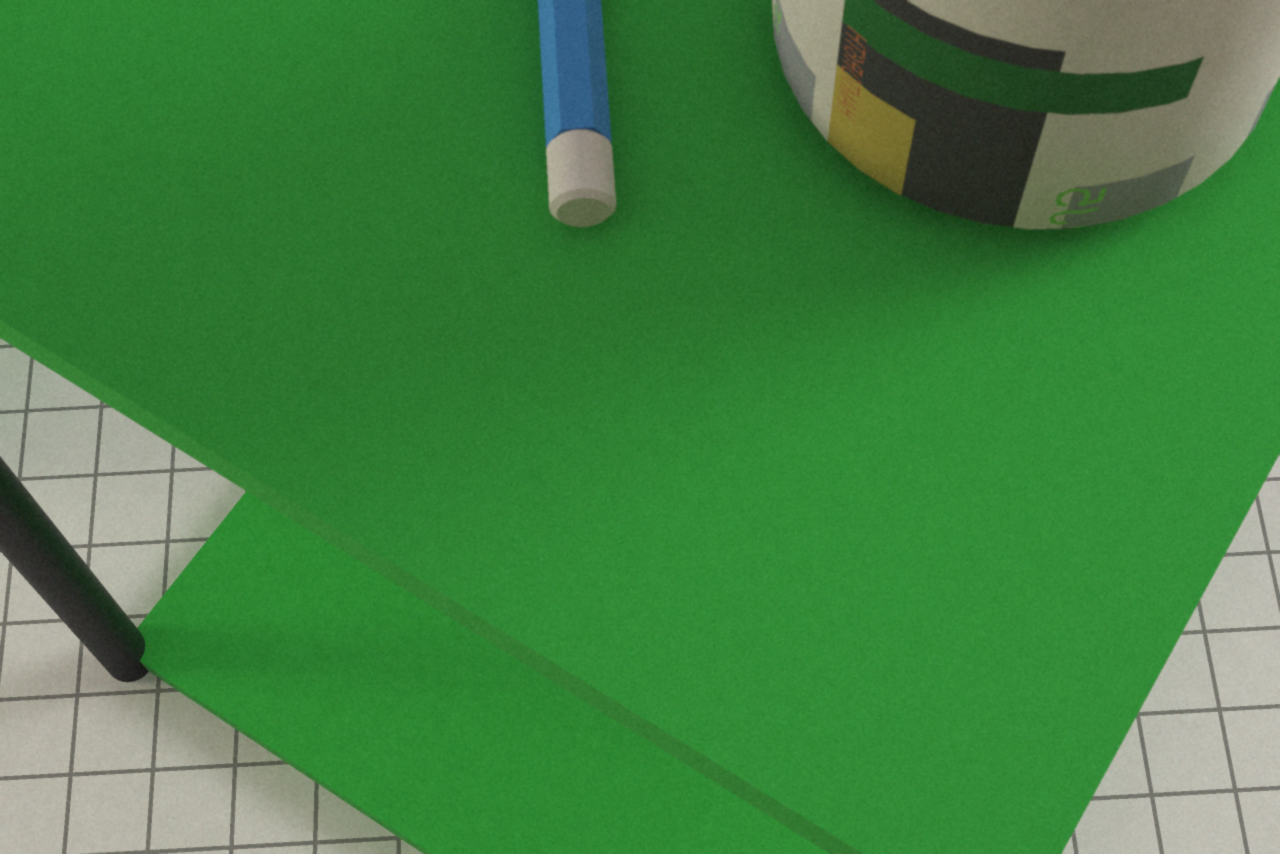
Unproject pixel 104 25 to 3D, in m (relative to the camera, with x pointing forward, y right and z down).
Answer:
(0.305, -0.088, -0.066)

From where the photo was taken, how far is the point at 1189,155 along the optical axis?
26.8cm

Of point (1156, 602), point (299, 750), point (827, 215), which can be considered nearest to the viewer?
point (1156, 602)

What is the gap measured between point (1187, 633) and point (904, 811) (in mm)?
321

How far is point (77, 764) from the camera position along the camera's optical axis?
53.1 centimetres

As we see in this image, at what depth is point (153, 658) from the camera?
1.751 feet

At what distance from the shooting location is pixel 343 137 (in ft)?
0.966

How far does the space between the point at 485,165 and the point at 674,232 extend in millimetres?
32

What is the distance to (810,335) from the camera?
10.91 inches

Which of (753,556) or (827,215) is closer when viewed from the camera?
(753,556)

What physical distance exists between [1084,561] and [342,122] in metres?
0.134

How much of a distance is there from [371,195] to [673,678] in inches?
3.62

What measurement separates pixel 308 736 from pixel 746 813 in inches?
4.93

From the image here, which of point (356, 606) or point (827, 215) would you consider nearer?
point (827, 215)

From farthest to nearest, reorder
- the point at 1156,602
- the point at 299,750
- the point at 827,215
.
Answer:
the point at 299,750 → the point at 827,215 → the point at 1156,602

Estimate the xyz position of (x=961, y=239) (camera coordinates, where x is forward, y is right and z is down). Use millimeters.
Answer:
(284, 49, -29)

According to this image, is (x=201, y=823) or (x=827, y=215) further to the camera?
(x=201, y=823)

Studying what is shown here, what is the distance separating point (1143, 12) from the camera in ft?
0.759

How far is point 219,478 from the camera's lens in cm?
56.9

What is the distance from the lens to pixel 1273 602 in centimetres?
54.4

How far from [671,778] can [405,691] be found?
8.0 centimetres

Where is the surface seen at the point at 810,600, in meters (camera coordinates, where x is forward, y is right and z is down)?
(0.259, 0.024, 0.024)

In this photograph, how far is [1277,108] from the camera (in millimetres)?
293
